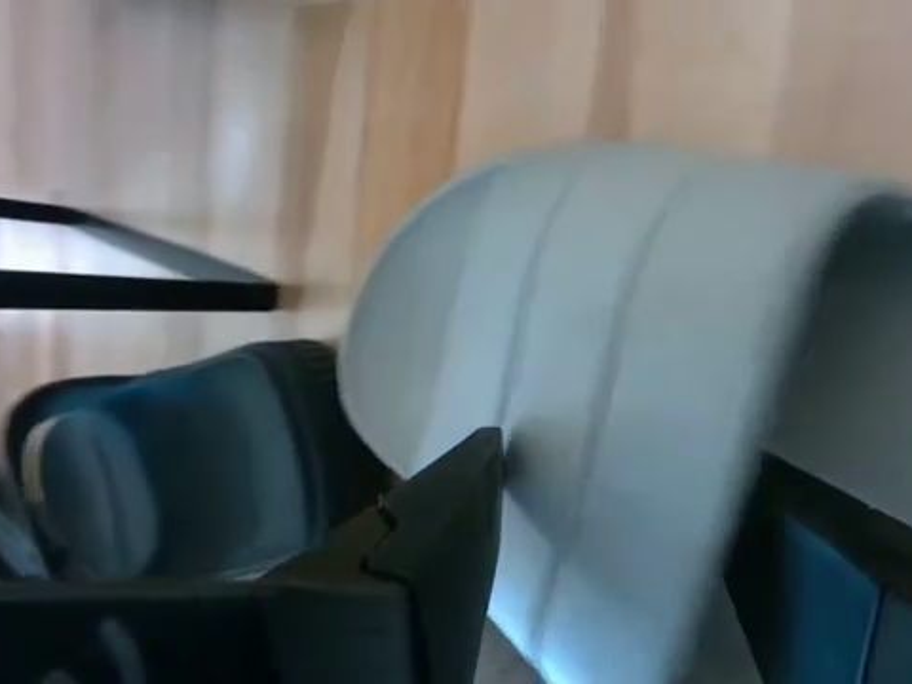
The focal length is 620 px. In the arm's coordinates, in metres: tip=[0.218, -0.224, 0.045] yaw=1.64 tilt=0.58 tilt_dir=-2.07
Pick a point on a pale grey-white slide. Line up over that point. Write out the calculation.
Pale grey-white slide: at (694, 382)
Where the gripper would land: (603, 455)
Gap right in the picture ~ 0.020 m
Gap up in the picture ~ 0.015 m
Picture right, in the arm's axes = (cos(yaw), sin(yaw)) = (cos(1.64), sin(1.64)) = (-0.069, 0.998)
Picture up, in the arm's axes = (-sin(yaw), cos(yaw)) = (-0.998, -0.069)
Move = gap right * picture right + gap up * picture up = 0.020 * (-0.069, 0.998) + 0.015 * (-0.998, -0.069) = (-0.016, 0.019) m
Goal = tip + move = (0.218, -0.224) + (-0.016, 0.019) = (0.202, -0.205) m
Distance to move = sqrt((-0.016)**2 + 0.019**2) = 0.025 m
Lined up before moving (within 0.02 m)? 0.025 >= 0.02, so no
